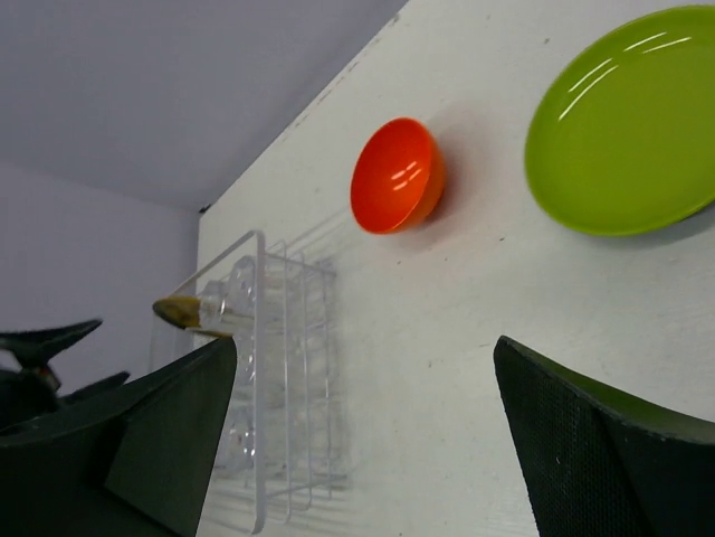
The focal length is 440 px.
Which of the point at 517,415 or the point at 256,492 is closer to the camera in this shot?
the point at 517,415

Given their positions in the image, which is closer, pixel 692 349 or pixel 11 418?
pixel 692 349

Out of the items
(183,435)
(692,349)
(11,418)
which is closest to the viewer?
(183,435)

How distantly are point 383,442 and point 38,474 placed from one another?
410 mm

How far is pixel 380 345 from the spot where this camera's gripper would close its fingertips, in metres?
0.324

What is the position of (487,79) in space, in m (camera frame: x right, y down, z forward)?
(0.113, -0.183, 0.409)

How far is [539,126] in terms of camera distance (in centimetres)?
33.8

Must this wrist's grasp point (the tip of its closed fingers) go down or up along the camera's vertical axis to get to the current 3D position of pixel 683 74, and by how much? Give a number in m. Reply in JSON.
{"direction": "up", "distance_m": 0.146}

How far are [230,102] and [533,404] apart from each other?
714 millimetres

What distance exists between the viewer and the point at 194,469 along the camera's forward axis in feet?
0.373

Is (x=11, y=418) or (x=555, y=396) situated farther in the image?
(x=11, y=418)

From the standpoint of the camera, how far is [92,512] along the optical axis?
0.237 ft

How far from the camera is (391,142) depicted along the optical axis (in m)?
0.435

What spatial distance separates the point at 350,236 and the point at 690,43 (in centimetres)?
36.2

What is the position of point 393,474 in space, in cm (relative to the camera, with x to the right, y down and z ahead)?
(2.7, 19.3, 42.5)

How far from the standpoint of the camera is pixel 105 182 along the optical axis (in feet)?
2.913

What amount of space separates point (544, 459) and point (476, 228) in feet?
0.997

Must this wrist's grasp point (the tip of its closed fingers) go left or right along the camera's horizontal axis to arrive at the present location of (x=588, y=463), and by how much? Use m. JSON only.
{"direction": "right", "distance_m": 0.045}

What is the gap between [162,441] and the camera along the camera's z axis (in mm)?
96

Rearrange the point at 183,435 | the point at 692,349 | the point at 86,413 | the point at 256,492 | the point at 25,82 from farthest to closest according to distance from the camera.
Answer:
the point at 25,82
the point at 256,492
the point at 692,349
the point at 183,435
the point at 86,413

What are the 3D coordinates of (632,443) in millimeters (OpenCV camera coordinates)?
(44, 27, 71)

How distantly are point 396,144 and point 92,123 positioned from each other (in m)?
0.576

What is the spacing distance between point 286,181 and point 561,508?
65.5 centimetres

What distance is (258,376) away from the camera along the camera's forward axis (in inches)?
16.91

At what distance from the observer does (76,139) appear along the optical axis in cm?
75.5

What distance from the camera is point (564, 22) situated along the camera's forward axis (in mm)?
355

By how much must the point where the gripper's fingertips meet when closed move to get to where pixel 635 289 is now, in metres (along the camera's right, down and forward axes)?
(0.178, -0.009, 0.136)
